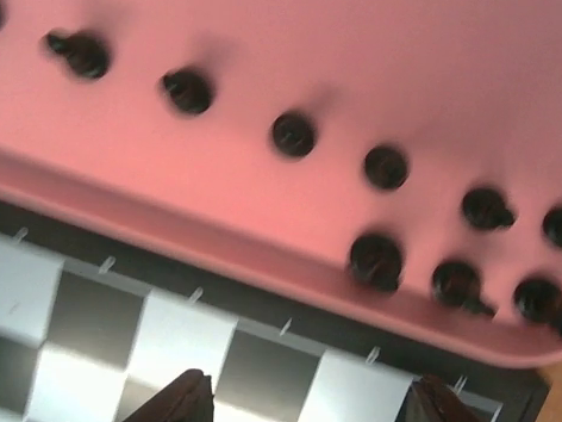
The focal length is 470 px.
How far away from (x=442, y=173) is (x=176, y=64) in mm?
98

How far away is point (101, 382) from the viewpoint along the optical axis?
16.7 cm

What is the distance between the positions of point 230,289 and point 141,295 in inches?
1.22

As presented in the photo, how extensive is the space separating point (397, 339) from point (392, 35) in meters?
0.101

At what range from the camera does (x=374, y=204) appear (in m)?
0.162

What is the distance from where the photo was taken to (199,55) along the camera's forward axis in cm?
16.2

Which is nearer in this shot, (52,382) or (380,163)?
(380,163)

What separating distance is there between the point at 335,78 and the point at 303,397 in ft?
0.362

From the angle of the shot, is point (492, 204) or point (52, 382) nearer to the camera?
point (492, 204)

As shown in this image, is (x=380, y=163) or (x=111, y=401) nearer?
(x=380, y=163)

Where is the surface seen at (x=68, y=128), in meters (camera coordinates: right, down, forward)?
(-0.075, -0.029, 0.170)

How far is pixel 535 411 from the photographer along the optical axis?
0.154 metres

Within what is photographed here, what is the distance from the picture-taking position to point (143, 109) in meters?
0.166

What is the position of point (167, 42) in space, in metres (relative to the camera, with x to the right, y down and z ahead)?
(-0.038, -0.057, 0.162)

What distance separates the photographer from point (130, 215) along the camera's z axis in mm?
166

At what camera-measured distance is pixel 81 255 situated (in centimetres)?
16.2

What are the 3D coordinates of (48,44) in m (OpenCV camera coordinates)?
(-0.069, -0.049, 0.145)

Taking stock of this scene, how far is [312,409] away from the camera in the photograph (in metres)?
0.160

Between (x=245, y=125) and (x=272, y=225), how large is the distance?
0.118 ft

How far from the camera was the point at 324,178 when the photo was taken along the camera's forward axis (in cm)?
16.3

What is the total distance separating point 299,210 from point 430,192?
0.046 metres
